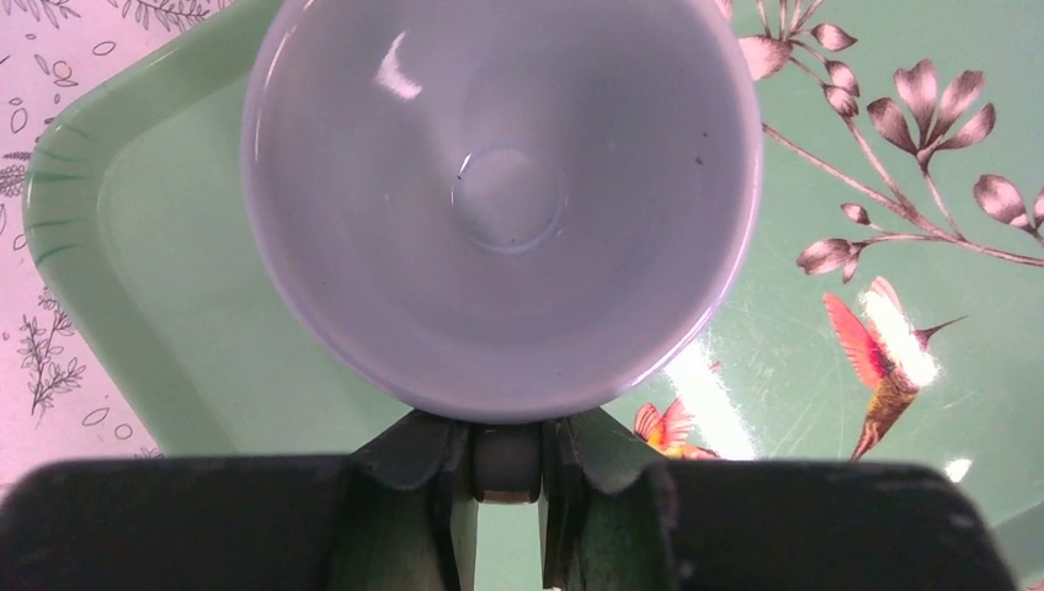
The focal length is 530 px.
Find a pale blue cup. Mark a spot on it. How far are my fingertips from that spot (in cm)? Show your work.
Where the fingertips would meet: at (516, 368), depth ≈ 14.9 cm
Pale blue cup: at (505, 197), depth ≈ 12.8 cm
Forward = object depth − fingertip depth = 12.8 − 14.9 = -2.1 cm
Right of the fingertips ≈ -0.2 cm
Down from the fingertips ≈ -4.4 cm
Straight-line distance = √(forward² + right² + down²) = √((-2.1)² + (-0.2)² + (-4.4)²) = 4.9 cm
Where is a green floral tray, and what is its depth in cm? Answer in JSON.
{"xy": [160, 246], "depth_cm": 18.7}
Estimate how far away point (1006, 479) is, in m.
0.20
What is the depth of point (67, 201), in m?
0.18
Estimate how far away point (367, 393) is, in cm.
19.4
